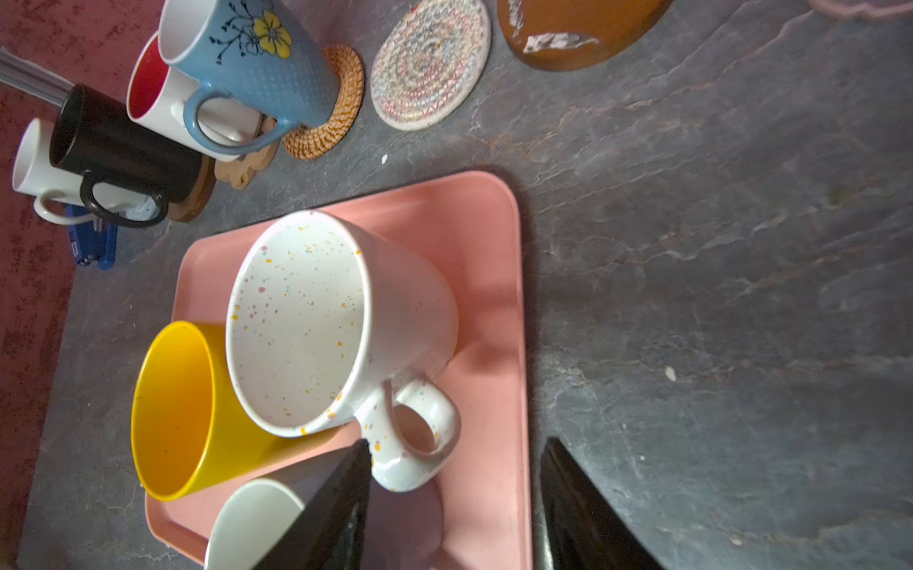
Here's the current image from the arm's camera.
**Question:** By how much, and which way, is the wicker coaster at pixel <309, 143> off to the side of the gripper in inches? Tell me briefly.
**Answer:** 5.0 inches to the left or so.

**Question:** fingertips to the blue mug at pixel <239, 44>, forward component along the tool axis only in inches? Tell me briefly.
**Answer:** 7.4 inches.

**Question:** Do we move right or left to line up with the blue mug at pixel <239, 44>? Tell me briefly.
**Answer:** Left, as far as I can tell.

**Question:** How far does the speckled white mug at pixel <340, 329> sit to either side of the jaws in inches? Tell me briefly.
**Answer:** It's 2.8 inches to the left.

**Question:** How far does the hand have to reach forward to get level with the yellow mug at pixel <188, 438> in inches? Tell me briefly.
**Answer:** Approximately 2.7 inches.

**Question:** Determine if the end effector, advanced 3 inches along its pointing direction, would still be short of the tray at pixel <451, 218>.
**Answer:** yes

